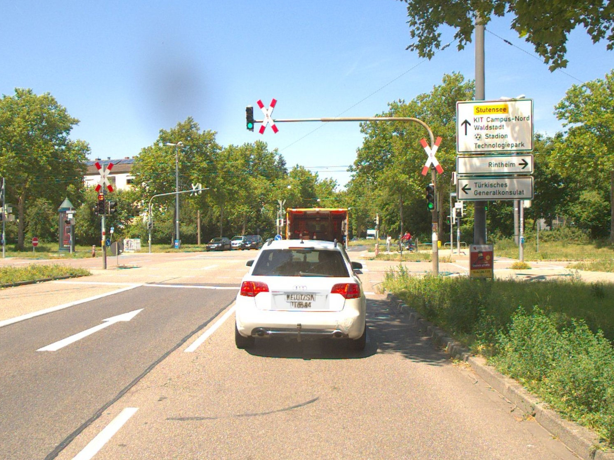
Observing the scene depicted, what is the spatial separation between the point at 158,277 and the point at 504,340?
18.0 metres

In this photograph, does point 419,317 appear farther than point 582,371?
Yes

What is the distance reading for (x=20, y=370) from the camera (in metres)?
7.31

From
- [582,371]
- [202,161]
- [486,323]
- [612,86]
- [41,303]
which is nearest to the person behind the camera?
[582,371]

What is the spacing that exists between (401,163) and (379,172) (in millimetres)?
2800

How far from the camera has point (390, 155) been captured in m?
76.1

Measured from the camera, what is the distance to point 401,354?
8733 mm

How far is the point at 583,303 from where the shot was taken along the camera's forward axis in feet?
42.5

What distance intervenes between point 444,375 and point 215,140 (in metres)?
73.0

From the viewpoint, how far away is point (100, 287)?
1915 cm

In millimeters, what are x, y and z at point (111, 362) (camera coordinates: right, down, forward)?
(-2304, 1486, 7807)

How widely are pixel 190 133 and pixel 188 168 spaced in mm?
3904

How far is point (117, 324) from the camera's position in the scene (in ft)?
36.2

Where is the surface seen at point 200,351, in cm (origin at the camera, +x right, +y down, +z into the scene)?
(-138, 150, 861)

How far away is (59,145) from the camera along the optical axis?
224 feet

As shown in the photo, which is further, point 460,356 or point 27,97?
point 27,97

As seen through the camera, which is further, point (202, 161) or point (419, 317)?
point (202, 161)

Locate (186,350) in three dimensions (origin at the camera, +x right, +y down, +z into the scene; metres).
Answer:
(-1.56, 1.49, 8.63)

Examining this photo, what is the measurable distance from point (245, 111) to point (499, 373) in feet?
63.9

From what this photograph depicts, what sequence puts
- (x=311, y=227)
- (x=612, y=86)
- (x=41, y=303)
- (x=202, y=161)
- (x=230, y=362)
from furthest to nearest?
(x=202, y=161) → (x=612, y=86) → (x=311, y=227) → (x=41, y=303) → (x=230, y=362)

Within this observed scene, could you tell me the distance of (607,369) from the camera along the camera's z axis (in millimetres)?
5179

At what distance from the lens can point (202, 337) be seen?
9683 millimetres

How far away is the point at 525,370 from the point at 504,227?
60.3 m
